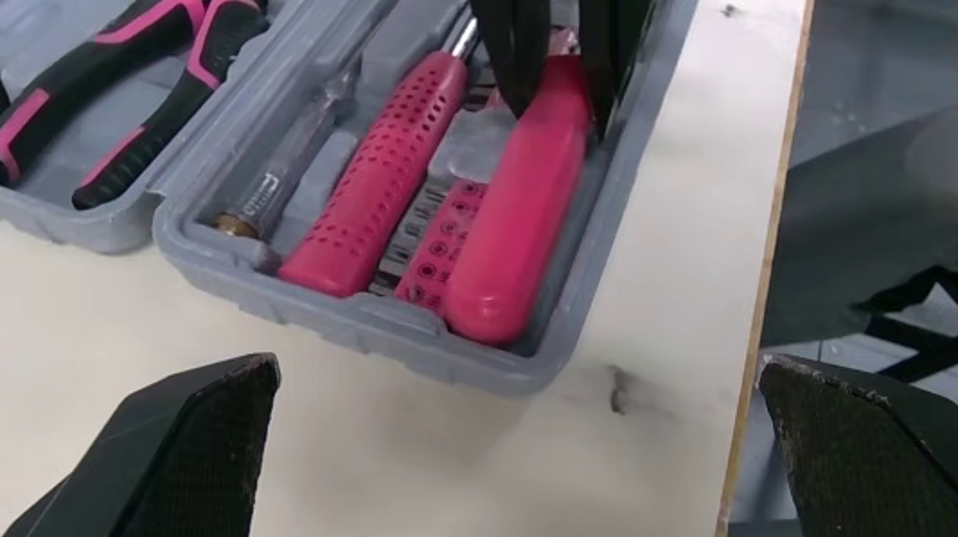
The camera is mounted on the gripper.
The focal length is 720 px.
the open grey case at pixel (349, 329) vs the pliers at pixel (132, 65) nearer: open grey case
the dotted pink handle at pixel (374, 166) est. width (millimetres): 22
